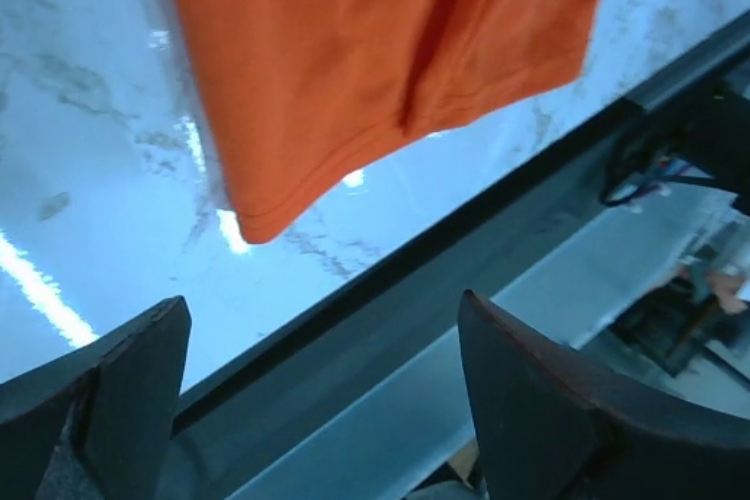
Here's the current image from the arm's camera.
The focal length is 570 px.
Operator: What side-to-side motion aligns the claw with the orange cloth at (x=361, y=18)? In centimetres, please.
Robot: Maybe 1.3 centimetres right.
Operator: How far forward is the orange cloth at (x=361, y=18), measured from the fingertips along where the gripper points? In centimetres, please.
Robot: 8.6 centimetres along the approach axis.
